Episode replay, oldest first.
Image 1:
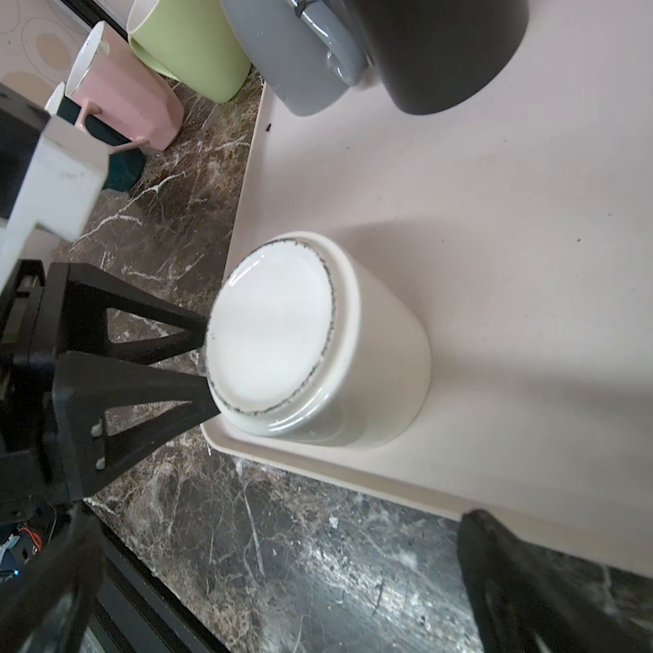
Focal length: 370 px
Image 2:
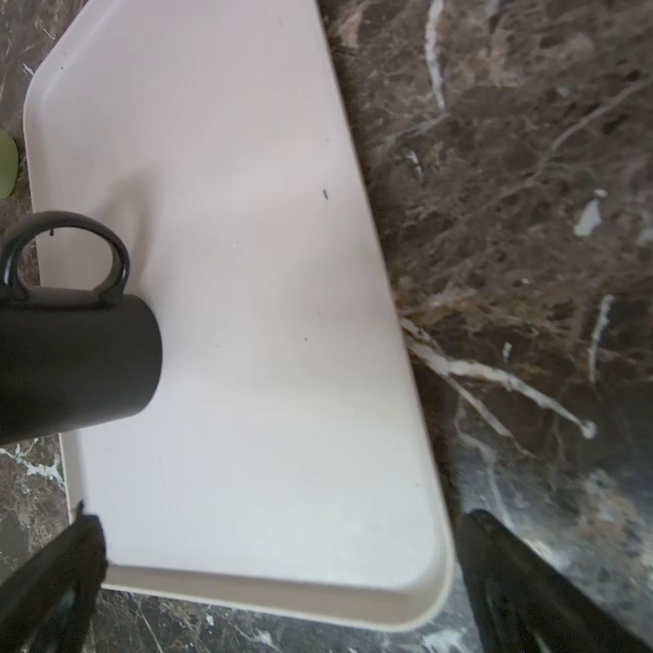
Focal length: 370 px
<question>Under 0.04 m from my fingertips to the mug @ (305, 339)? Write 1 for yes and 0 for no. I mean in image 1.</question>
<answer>0</answer>
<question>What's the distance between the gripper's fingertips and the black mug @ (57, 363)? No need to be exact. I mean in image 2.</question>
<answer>around 0.15 m</answer>
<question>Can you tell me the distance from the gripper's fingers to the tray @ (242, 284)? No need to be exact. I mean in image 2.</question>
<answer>around 0.13 m</answer>
